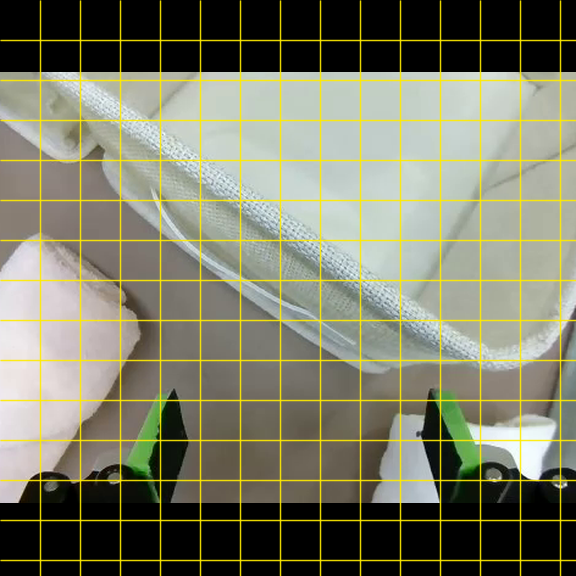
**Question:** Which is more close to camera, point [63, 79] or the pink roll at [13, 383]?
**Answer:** point [63, 79]

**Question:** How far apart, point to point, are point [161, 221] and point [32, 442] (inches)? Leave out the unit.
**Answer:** 5

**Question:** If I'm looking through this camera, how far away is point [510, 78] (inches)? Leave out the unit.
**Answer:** 12

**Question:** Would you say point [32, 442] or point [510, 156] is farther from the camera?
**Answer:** point [510, 156]

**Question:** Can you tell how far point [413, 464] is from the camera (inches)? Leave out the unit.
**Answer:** 8

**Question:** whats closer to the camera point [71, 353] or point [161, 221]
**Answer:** point [71, 353]

